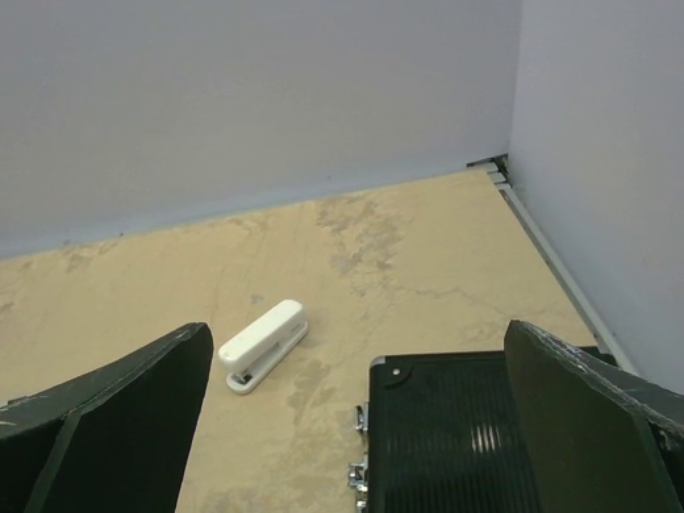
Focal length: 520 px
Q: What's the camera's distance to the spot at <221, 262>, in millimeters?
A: Looks like 669 millimeters.
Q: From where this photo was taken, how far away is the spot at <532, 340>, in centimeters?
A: Roughly 12.5 centimeters.
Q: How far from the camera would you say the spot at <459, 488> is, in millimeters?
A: About 348 millimeters from the camera.
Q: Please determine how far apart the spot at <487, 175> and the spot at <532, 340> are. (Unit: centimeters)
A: It comes to 64.8 centimeters.
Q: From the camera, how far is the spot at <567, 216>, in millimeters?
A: Around 622 millimeters.
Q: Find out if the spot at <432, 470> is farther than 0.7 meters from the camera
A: no
